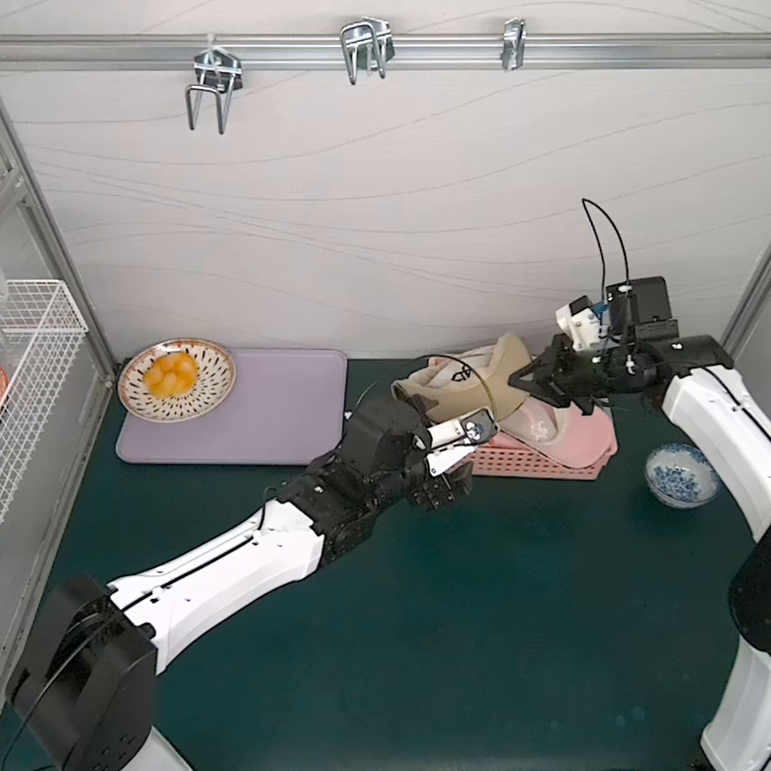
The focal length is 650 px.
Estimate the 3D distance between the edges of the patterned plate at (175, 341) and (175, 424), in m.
0.166
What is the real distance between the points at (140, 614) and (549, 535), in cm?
68.5
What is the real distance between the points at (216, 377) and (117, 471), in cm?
24.0
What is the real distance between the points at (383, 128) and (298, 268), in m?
0.279
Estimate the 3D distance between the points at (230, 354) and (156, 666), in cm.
82.8
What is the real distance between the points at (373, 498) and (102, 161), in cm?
68.4
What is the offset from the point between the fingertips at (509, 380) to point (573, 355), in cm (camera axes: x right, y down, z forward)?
6.1, -2.4, -9.3
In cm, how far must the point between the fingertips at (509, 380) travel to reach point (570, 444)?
19.8
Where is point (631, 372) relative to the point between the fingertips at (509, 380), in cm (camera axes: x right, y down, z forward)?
9.0, 0.4, -20.4
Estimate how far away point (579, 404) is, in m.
0.810
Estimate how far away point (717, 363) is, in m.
0.636
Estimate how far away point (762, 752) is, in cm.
61.5
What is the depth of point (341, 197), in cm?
98.2
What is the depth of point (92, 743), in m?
0.432
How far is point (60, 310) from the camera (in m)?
0.773
